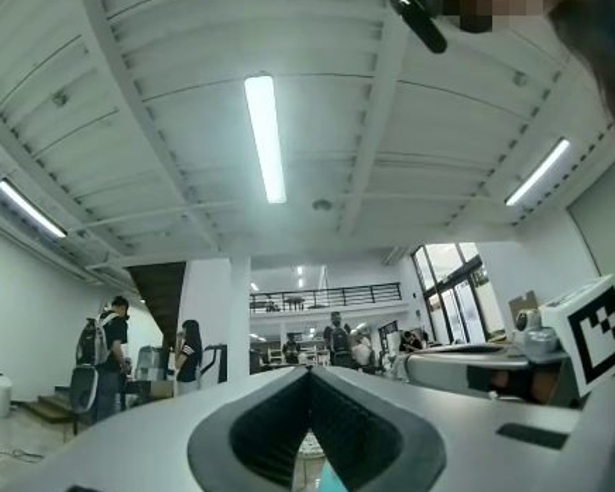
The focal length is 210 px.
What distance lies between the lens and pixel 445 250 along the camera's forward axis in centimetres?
550.9

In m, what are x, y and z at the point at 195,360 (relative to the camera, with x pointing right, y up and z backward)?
(-1.237, -1.228, -1.964)

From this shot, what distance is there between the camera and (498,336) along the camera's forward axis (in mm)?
3875

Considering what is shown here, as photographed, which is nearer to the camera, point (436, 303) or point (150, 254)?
point (150, 254)

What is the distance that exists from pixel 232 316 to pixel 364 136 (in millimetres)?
2432

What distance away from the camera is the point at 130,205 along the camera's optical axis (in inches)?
86.74

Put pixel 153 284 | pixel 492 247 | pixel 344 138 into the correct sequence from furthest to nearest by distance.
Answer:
pixel 492 247 > pixel 153 284 > pixel 344 138

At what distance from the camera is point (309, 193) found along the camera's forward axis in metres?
2.434

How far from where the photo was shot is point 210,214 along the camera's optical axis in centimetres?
258.6

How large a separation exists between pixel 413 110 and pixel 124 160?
8.936 feet

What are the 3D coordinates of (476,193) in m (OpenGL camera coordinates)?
(2.349, 0.781, -2.505)

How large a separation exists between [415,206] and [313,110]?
192.3 cm

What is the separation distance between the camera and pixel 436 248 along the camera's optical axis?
5745 millimetres

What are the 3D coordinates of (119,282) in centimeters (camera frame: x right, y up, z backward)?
(-378.9, -65.4, -341.1)

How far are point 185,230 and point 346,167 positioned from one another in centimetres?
229.4

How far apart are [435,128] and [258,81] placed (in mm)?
1609

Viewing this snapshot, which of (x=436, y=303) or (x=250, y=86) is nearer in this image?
(x=250, y=86)

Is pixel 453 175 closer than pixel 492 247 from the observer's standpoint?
Yes

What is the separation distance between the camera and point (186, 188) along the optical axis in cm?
209.5

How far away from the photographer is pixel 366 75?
1.342 meters

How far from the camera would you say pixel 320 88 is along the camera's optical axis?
1.429 m

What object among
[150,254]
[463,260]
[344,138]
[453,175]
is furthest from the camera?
[463,260]

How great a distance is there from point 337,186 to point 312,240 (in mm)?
953
